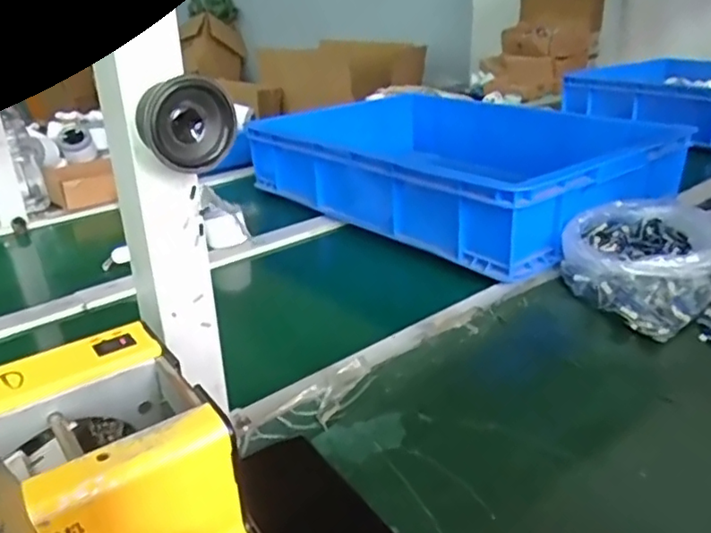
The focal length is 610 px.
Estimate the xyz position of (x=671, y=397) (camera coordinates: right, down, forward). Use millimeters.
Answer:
(276, 115, 534)

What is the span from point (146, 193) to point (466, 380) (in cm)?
32.0

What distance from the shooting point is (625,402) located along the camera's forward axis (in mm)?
526

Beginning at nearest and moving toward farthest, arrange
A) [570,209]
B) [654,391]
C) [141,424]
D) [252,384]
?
[141,424] → [654,391] → [570,209] → [252,384]

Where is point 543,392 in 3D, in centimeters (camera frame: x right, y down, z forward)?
(16.5, 11.0, 53.4)

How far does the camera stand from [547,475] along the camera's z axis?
1.456 ft

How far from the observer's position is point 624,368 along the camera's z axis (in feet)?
1.875

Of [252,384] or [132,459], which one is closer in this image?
[132,459]

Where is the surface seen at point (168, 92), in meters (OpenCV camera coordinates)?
(-0.104, -0.097, 0.339)

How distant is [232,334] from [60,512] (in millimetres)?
943

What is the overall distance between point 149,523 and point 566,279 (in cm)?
55.6

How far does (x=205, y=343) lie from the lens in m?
0.431

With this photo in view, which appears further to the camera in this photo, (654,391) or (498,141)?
(498,141)

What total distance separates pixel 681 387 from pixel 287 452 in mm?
359

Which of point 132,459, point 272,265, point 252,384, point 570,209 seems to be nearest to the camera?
point 132,459

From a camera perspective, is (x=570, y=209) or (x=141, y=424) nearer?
(x=141, y=424)

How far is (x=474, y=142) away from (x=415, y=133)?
5.42 inches

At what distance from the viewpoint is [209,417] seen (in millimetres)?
285

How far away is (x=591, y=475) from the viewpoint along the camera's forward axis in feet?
1.446

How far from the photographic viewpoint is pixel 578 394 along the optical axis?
1.753 ft

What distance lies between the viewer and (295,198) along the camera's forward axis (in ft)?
3.305

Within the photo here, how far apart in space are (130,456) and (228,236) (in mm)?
621

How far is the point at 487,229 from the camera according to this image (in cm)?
70.8
